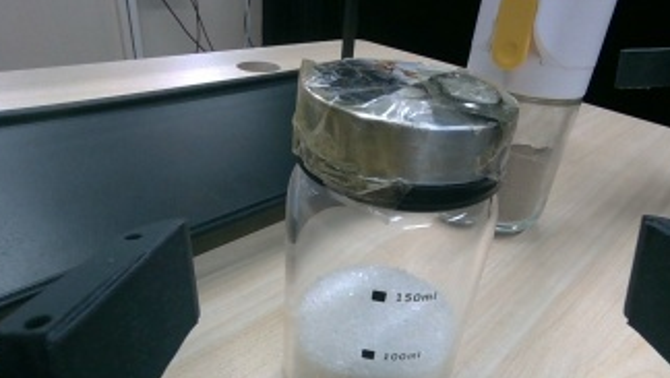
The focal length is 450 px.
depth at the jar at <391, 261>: 11.5 centimetres
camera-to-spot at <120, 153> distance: 30.6 centimetres
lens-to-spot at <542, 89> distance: 22.9 centimetres
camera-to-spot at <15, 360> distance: 5.5 centimetres
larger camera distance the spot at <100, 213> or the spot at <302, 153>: the spot at <100, 213>
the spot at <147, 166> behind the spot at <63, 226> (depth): 5.9 centimetres
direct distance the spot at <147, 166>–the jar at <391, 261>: 22.4 centimetres
